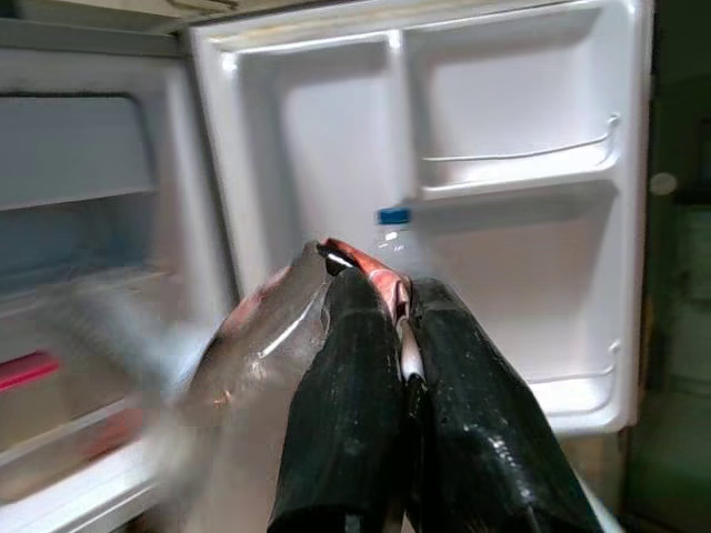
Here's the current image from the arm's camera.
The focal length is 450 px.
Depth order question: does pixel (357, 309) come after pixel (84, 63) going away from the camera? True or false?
false
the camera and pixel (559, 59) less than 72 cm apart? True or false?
true
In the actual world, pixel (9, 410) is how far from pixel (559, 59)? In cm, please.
roughly 65.1 cm
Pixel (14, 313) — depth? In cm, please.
roughly 48.5 cm
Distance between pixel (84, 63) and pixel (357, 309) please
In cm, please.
roughly 48.0 cm
